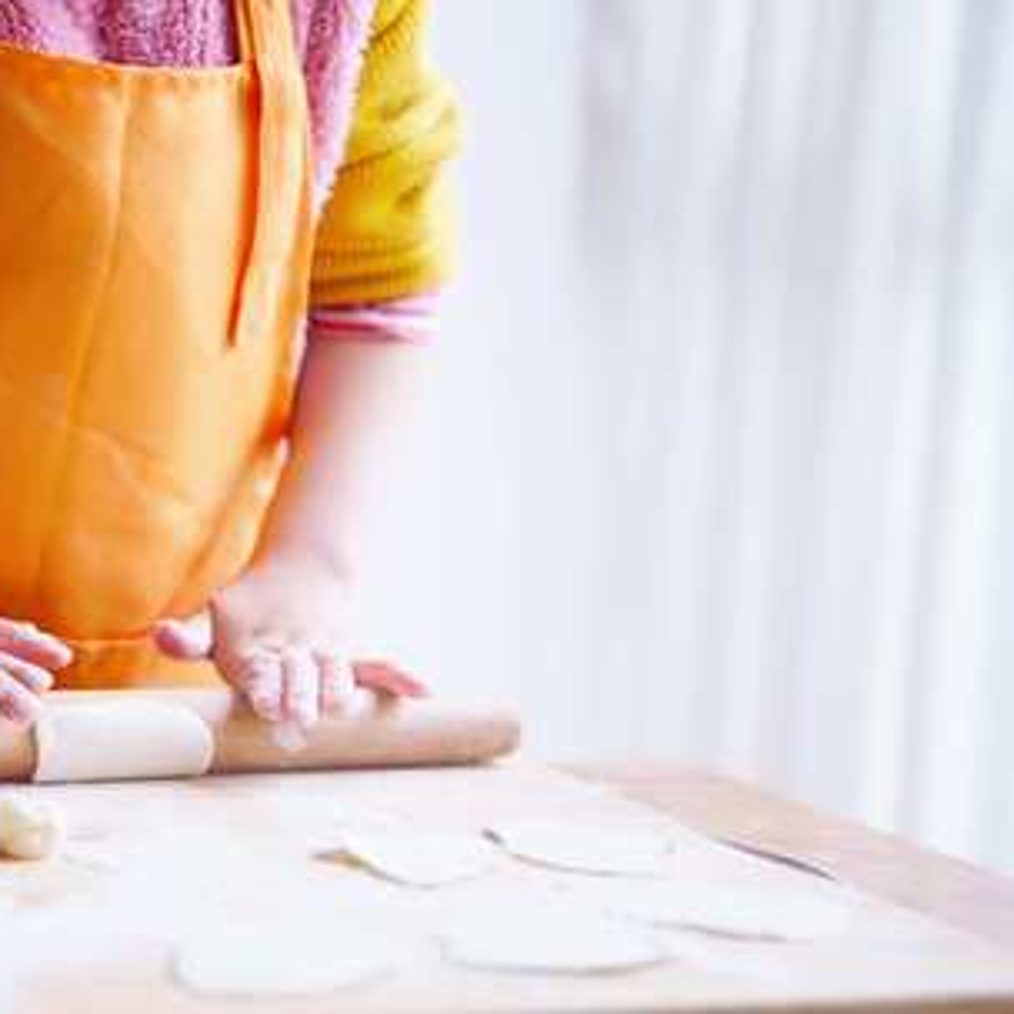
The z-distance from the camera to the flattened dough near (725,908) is 4.0 feet.
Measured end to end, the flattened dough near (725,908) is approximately 0.3 feet.
